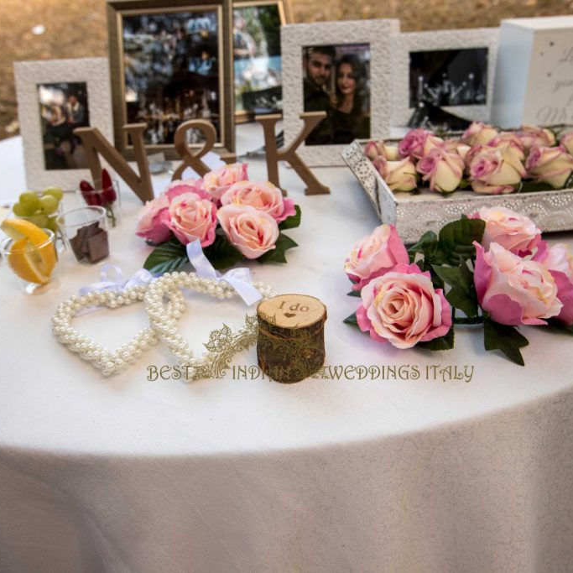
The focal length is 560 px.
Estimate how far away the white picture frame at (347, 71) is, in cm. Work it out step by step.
Opposite edges: (342, 20), (342, 165)
Real size: about 33.6 cm
Size in pixels = 165 - 20 = 145 px
Depth = focal length * real size / size in pixels = 560 * 33.6 / 145 = 129.8 cm
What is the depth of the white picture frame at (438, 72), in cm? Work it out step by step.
Opposite edges: (391, 77), (494, 77)
Real size: about 27.2 cm
Size in pixels = 494 - 391 = 103 px
Depth = focal length * real size / size in pixels = 560 * 27.2 / 103 = 147.9 cm
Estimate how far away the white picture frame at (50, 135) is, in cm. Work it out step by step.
Opposite edges: (65, 59), (65, 191)
Real size: about 31.1 cm
Size in pixels = 191 - 59 = 132 px
Depth = focal length * real size / size in pixels = 560 * 31.1 / 132 = 131.9 cm
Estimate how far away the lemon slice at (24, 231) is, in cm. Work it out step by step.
Opposite edges: (0, 225), (48, 237)
Real size: about 8.0 cm
Size in pixels = sqrt((48 - 0)^2 + (237 - 225)^2) = 49 px
Depth = focal length * real size / size in pixels = 560 * 8.0 / 49 = 91.4 cm
